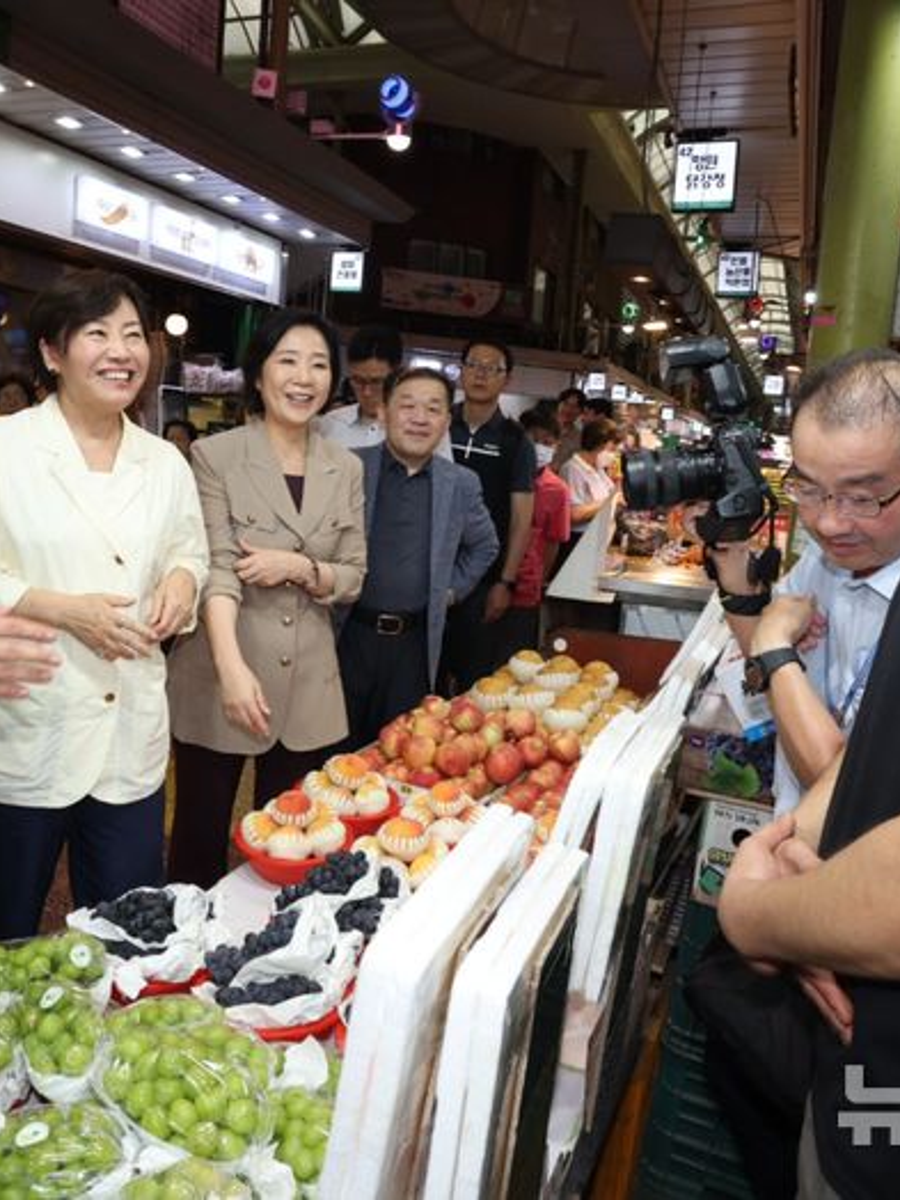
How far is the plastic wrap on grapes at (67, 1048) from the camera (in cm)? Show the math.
Edge pixels: (60, 983), (60, 1101)
Actual span ≈ 16.1 cm
Span in pixels = 1101 − 983 = 118 px
Focal length ≈ 1000 px
Depth = focal length × actual span ÷ span in pixels = 1000 × 16.1 ÷ 118 = 136.4 cm
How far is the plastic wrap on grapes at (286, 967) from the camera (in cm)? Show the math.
Edge pixels: (226, 1014), (359, 936)
Actual span ≈ 24.2 cm
Span in pixels = √((359 − 226)² + (1014 − 936)²) = 154 px
Depth = focal length × actual span ÷ span in pixels = 1000 × 24.2 ÷ 154 = 157.1 cm
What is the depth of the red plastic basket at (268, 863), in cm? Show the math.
Edge pixels: (233, 836), (319, 864)
Actual span ≈ 18.0 cm
Span in pixels = √((319 − 233)² + (864 − 836)²) = 90 px
Depth = focal length × actual span ÷ span in pixels = 1000 × 18.0 ÷ 90 = 200.0 cm
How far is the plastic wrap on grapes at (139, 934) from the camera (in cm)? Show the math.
Edge pixels: (67, 924), (211, 924)
Actual span ≈ 24.2 cm
Span in pixels = 211 − 67 = 144 px
Depth = focal length × actual span ÷ span in pixels = 1000 × 24.2 ÷ 144 = 168.1 cm
